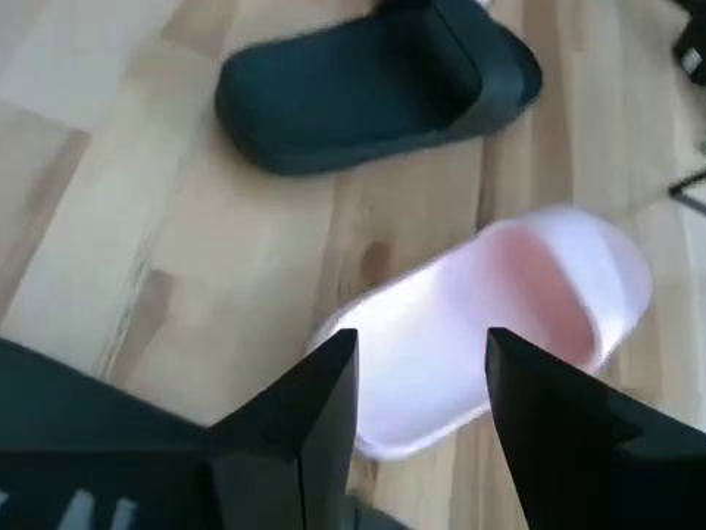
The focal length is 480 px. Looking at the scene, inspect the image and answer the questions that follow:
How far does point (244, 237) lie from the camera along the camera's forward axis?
24.7cm

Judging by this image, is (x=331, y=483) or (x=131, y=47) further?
(x=131, y=47)

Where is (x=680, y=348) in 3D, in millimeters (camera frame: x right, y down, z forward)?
(255, 65, 352)

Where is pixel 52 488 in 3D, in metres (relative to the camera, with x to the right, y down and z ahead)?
(-0.022, 0.016, 0.036)

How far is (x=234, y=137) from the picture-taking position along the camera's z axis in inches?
9.48

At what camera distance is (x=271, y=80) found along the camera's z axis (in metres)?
0.249

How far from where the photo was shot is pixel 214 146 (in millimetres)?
256

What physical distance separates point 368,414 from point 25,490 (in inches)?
7.42

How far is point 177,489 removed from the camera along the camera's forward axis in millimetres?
36

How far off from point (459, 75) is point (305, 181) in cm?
10.8

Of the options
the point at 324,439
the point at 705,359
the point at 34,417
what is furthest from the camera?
the point at 705,359

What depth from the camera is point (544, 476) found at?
75 mm

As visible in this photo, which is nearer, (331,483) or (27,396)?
(331,483)

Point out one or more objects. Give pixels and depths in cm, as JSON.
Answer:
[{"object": "pink slide", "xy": [446, 327], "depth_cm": 25.1}]

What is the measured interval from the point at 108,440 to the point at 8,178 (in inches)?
4.86

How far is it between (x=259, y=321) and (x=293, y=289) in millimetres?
24

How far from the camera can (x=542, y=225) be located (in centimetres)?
25.0

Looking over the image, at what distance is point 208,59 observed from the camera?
0.271 metres
